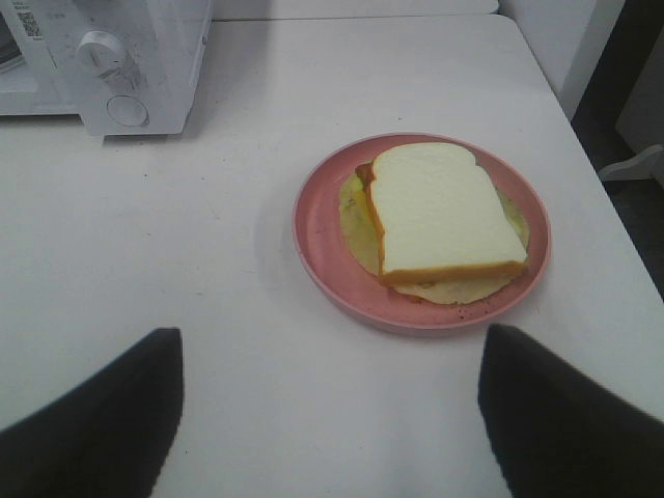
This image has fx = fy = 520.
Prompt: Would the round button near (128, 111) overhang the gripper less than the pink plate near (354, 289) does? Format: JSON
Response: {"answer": "yes"}

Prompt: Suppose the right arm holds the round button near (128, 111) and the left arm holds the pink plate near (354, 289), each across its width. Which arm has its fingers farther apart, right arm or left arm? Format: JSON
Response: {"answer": "left arm"}

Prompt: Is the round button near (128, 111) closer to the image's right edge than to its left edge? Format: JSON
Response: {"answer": "no"}

